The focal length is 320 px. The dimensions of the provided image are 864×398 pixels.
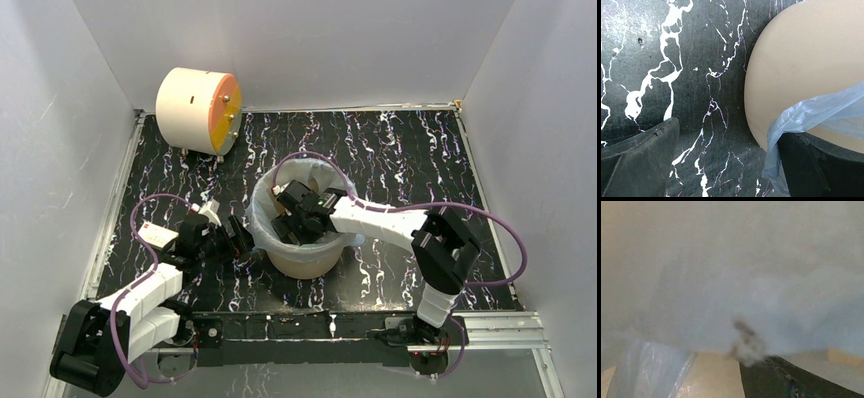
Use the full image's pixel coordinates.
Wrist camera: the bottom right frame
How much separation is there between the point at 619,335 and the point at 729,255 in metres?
0.068

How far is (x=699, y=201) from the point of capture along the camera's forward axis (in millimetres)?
152

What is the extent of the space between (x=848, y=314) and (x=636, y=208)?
12.1 cm

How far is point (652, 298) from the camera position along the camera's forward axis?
158 mm

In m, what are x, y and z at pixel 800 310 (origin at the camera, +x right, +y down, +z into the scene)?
(0.034, 0.006, 0.178)

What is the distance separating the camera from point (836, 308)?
0.181 metres

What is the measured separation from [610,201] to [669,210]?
0.028 meters

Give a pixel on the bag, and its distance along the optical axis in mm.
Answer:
(646, 381), 161 mm

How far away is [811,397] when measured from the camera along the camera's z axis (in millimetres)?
87

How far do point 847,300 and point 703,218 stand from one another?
0.086 metres

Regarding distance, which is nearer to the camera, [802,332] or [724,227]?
[724,227]

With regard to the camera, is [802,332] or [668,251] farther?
[802,332]

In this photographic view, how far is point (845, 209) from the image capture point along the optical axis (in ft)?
0.564

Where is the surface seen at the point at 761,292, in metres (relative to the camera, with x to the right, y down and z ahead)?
(0.014, -0.003, 0.172)

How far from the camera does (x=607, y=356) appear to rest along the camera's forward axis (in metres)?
0.155

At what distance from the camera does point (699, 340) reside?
0.170 meters

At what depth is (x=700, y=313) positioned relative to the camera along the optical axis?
6.52 inches
